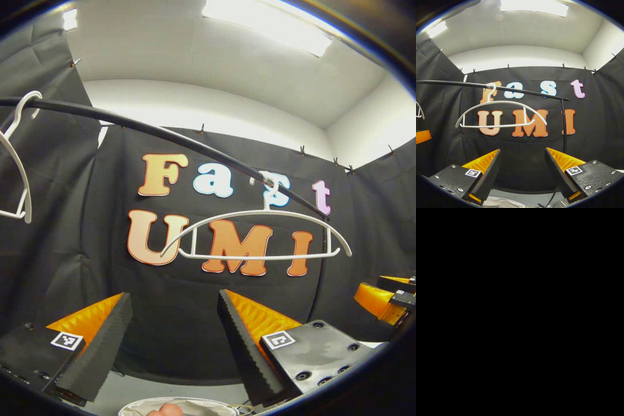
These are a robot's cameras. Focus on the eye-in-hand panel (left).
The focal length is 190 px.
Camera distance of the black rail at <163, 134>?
Around 24.6 centimeters.
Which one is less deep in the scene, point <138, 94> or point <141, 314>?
Point <141, 314>.
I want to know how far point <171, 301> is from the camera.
Around 75.5 centimeters.
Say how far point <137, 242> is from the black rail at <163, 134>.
Around 75.6 centimeters.
